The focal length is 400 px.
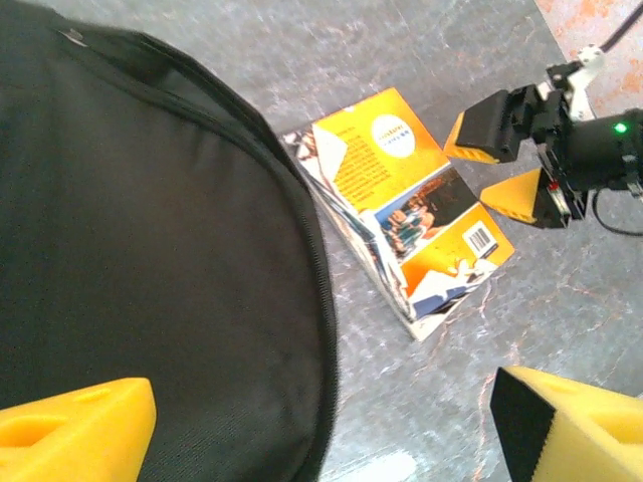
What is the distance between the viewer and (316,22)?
0.437 meters

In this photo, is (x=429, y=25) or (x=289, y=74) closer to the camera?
(x=289, y=74)

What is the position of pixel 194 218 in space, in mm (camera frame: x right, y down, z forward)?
(-71, -14, 230)

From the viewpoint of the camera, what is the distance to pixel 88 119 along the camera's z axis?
230mm

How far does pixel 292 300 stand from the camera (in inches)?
8.50

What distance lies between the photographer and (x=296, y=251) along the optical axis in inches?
8.92

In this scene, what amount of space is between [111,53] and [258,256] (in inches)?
6.48

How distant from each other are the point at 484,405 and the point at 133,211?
336 mm

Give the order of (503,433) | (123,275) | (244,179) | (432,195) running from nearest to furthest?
(503,433) < (123,275) < (244,179) < (432,195)

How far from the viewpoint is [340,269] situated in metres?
0.355

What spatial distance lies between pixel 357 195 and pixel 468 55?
28.9cm

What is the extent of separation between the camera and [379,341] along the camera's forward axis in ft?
1.129

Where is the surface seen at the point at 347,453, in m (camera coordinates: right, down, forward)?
(0.024, 0.165, 0.306)

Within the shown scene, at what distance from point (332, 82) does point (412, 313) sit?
25.1cm

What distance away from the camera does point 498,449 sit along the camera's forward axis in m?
0.349

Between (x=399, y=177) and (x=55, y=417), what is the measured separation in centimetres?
36.2

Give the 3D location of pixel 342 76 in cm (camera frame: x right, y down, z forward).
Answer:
(2.7, -17.8, 42.4)

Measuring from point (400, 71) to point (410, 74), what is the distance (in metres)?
0.013

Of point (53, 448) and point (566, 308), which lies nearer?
point (53, 448)

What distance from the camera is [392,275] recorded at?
35.3 cm

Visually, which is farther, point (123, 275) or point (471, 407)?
point (471, 407)

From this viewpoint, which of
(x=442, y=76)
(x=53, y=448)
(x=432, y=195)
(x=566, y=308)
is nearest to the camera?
(x=53, y=448)

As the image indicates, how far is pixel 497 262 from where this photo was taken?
15.88 inches
